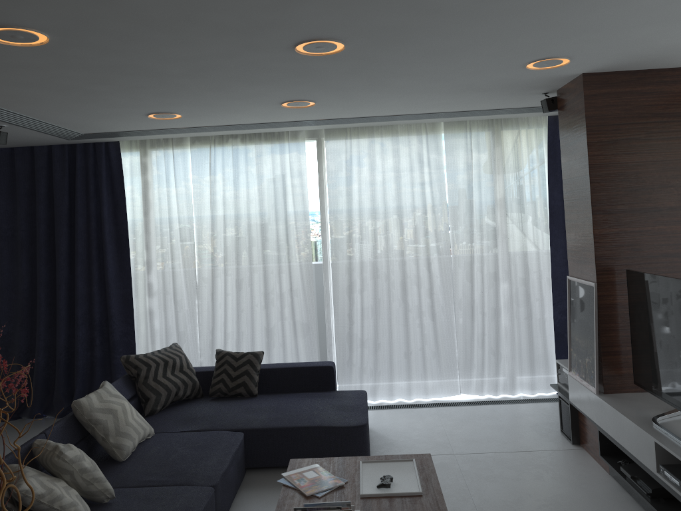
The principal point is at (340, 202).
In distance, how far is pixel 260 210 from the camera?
5.53 m

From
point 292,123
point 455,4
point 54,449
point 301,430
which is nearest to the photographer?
point 455,4

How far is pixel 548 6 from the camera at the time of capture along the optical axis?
252 centimetres

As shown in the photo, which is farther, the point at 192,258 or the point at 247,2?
the point at 192,258

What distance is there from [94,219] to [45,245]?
52 cm

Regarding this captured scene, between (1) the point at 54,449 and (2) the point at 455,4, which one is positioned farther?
(1) the point at 54,449

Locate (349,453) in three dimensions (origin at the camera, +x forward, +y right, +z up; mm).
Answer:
(3996, 61, -1702)

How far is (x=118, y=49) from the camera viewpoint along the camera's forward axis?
279 cm

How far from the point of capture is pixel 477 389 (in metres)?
5.41

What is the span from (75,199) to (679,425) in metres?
5.07

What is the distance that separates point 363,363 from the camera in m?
5.43

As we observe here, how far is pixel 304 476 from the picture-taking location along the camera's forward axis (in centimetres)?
309

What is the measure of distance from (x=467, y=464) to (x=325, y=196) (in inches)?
105

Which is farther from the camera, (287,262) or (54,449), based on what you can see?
(287,262)

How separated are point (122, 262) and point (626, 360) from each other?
14.1ft

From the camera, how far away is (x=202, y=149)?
5.61 m

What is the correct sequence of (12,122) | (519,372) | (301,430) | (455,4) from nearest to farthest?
(455,4), (301,430), (12,122), (519,372)

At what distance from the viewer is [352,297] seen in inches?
214

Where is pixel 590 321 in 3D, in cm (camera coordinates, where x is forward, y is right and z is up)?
(383, 163, -77)

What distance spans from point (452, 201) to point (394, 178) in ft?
1.92

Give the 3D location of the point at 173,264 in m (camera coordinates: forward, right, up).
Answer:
(5.54, -1.57, -0.58)

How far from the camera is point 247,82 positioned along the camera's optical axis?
3.56m

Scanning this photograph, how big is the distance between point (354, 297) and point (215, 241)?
1403mm
